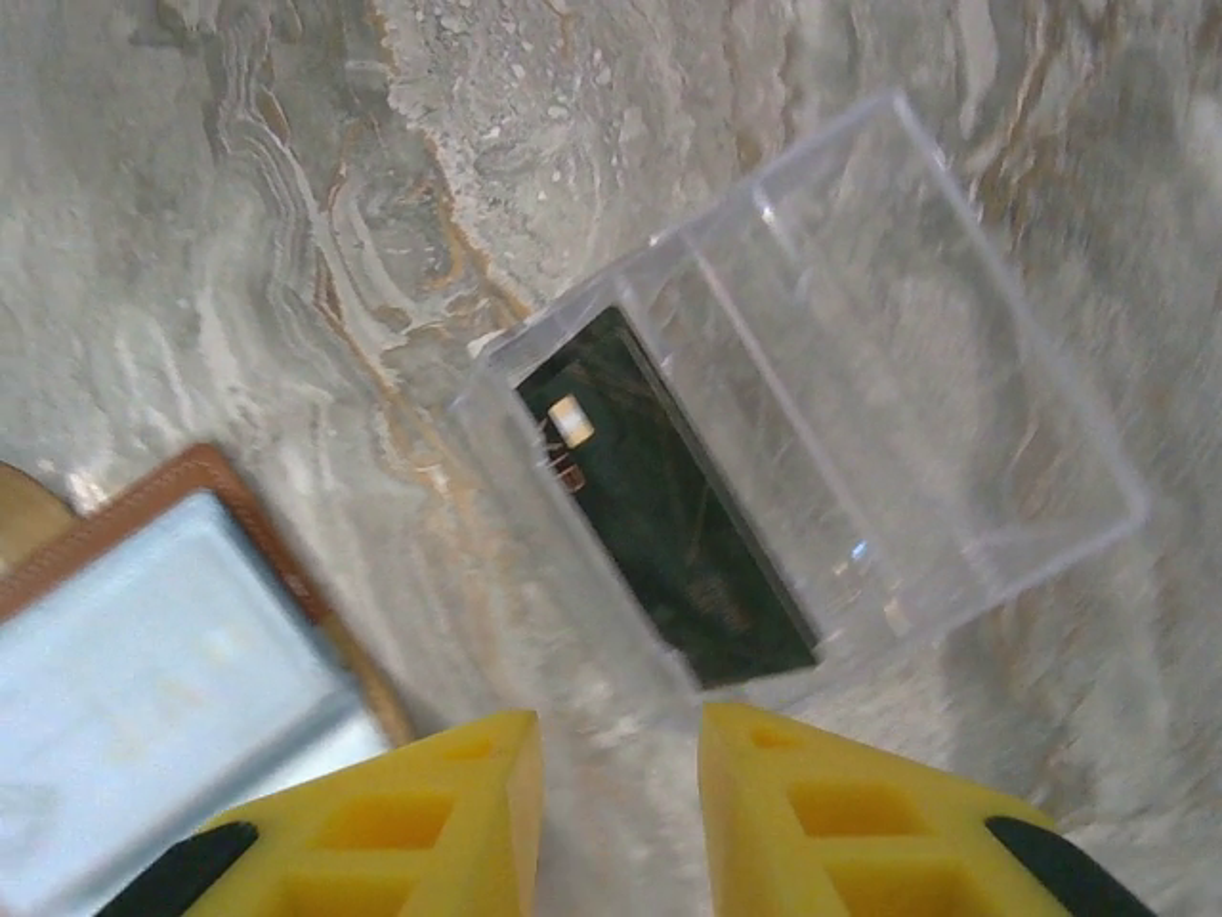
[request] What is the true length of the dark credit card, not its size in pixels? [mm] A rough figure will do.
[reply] 86 mm
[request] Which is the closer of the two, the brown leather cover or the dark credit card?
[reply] The dark credit card
